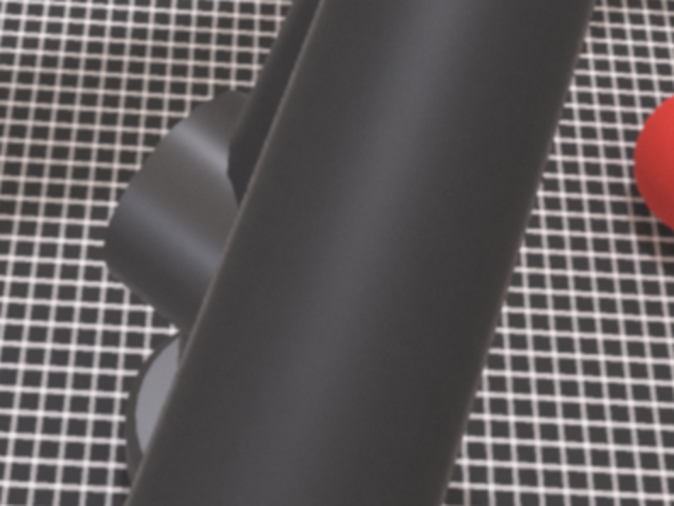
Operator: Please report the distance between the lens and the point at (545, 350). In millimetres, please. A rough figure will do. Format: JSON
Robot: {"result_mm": 554}
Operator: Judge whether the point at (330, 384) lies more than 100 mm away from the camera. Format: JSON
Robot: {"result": true}
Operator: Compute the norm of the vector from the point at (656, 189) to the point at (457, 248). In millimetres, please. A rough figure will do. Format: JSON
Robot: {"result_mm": 349}
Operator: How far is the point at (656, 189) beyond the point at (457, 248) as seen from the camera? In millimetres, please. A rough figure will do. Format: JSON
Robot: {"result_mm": 331}
